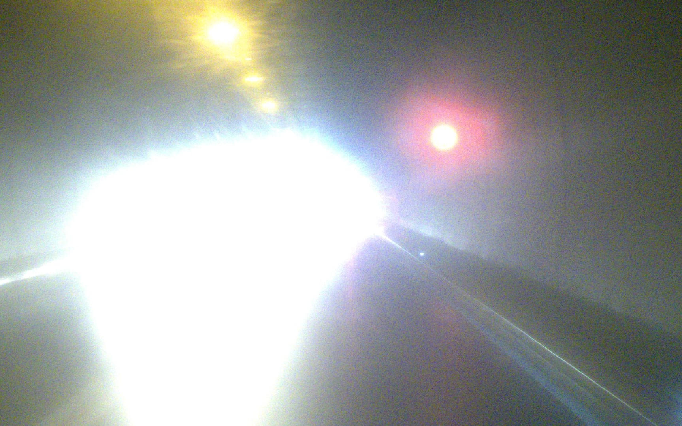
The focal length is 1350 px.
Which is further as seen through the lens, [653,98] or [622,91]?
[622,91]

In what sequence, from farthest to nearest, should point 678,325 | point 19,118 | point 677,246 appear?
1. point 19,118
2. point 677,246
3. point 678,325

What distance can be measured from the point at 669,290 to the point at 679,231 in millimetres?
700

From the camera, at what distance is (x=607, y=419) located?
9.14m

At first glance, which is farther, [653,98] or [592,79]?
[592,79]

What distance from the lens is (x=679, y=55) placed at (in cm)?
1351

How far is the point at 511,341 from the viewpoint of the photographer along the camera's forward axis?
14.1 metres

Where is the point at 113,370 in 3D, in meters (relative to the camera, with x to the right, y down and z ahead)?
(-1.90, 1.31, 11.30)

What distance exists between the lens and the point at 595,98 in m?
18.3

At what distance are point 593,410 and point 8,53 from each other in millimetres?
19714

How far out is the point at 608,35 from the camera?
54.5 ft

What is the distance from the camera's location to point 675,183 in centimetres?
1424

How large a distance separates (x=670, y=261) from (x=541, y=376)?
310cm

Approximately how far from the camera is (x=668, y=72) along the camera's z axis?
14.3 metres

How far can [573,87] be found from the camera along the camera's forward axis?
19.7m

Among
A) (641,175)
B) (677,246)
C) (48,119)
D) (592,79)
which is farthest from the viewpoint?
(48,119)

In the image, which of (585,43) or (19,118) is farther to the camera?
(19,118)

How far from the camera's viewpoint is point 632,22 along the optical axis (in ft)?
50.3

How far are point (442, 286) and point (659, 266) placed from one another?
328 inches

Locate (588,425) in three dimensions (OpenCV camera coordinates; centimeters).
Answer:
(164, 140, 899)

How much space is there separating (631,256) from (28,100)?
1728 cm

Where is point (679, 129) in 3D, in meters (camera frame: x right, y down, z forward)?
(3.45, -0.85, 13.83)

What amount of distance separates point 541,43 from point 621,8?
19.4ft
